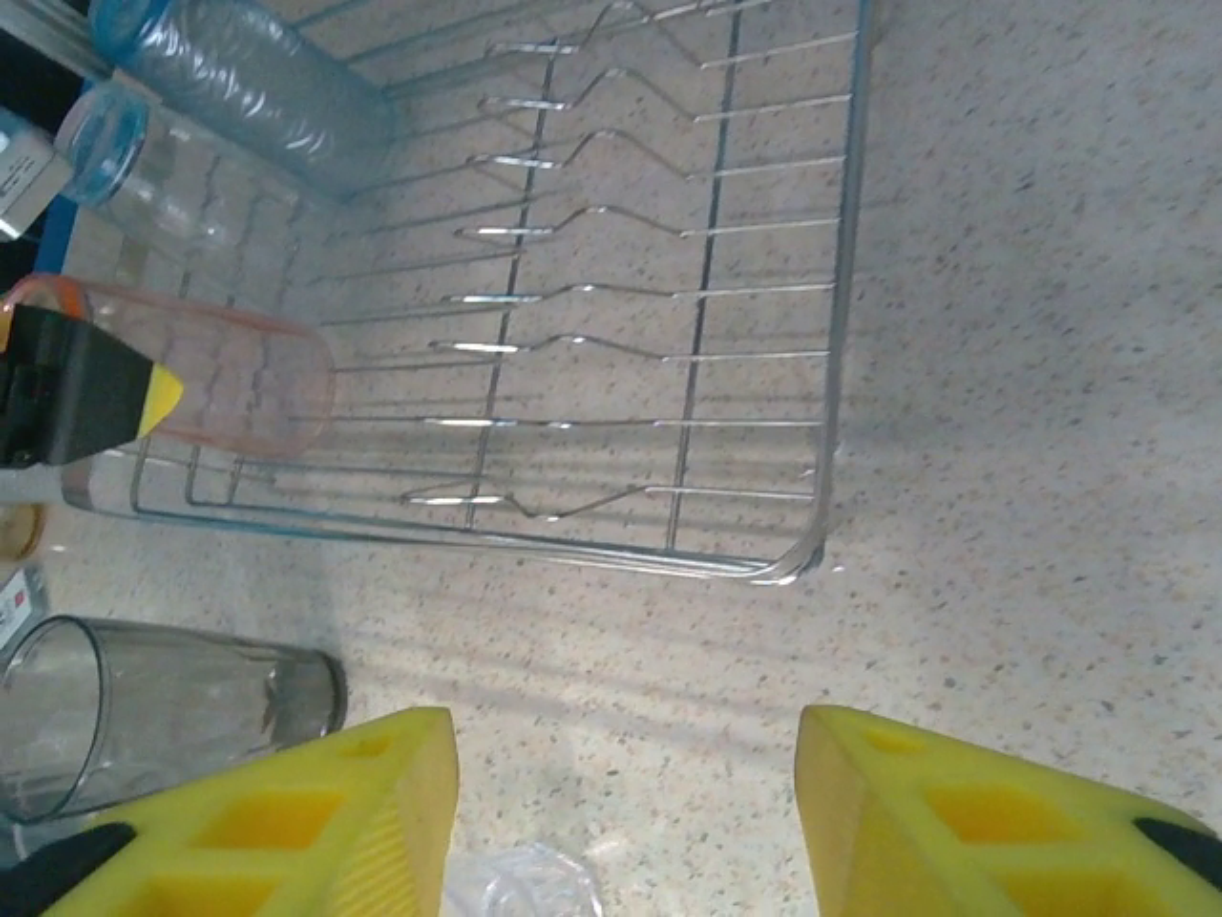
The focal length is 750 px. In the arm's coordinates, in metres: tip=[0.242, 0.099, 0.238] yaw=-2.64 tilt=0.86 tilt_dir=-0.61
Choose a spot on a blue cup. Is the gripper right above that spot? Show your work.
Blue cup: at (249, 77)
Going straight down, the gripper lands at: (890, 704)
Gap right in the picture ≈ -0.267 m
Gap up in the picture ≈ 0.310 m
Picture right, in the arm's axes = (cos(yaw), sin(yaw)) = (cos(-2.64), sin(-2.64)) = (-0.877, -0.481)
Picture up, in the arm's axes = (-sin(yaw), cos(yaw)) = (0.481, -0.877)
Move = gap right × picture right + gap up × picture up = -0.267 × (-0.877, -0.481) + 0.310 × (0.481, -0.877) = (0.383, -0.143) m
Goal = tip + move = (0.242, 0.099) + (0.383, -0.143) = (0.625, -0.044) m
Distance to move = √(0.383² + (-0.143)²) = 0.409 m
Lined up (within 0.02 m)? 0.409 ≥ 0.02, so no
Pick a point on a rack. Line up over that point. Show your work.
Rack: at (841, 287)
Going straight down, the gripper lands at: (890, 704)
Gap right in the picture ≈ -0.001 m
Gap up in the picture ≈ 0.176 m
Picture right, in the arm's axes = (cos(yaw), sin(yaw)) = (cos(-2.64), sin(-2.64)) = (-0.877, -0.481)
Picture up, in the arm's axes = (-sin(yaw), cos(yaw)) = (0.481, -0.877)
Move = gap right × picture right + gap up × picture up = -0.001 × (-0.877, -0.481) + 0.176 × (0.481, -0.877) = (0.086, -0.154) m
Goal = tip + move = (0.242, 0.099) + (0.086, -0.154) = (0.328, -0.055) m
Distance to move = √(0.086² + (-0.154)²) = 0.176 m
Lined up already (within 0.02 m)? 0.176 ≥ 0.02, so no
